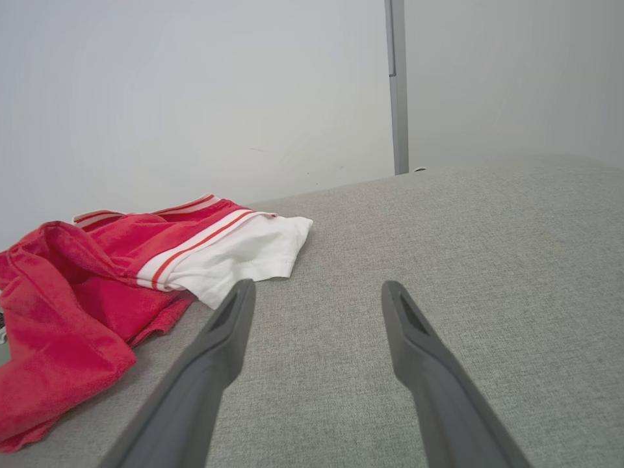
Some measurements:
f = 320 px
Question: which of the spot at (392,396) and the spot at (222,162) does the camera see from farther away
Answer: the spot at (222,162)

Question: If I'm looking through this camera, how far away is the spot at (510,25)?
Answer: approx. 52.2 cm

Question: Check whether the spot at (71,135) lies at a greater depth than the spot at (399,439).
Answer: yes

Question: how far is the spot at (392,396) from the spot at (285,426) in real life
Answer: approx. 5.9 cm

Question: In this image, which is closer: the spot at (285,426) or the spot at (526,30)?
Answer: the spot at (285,426)

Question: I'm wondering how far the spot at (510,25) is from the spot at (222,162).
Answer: approx. 55.5 cm

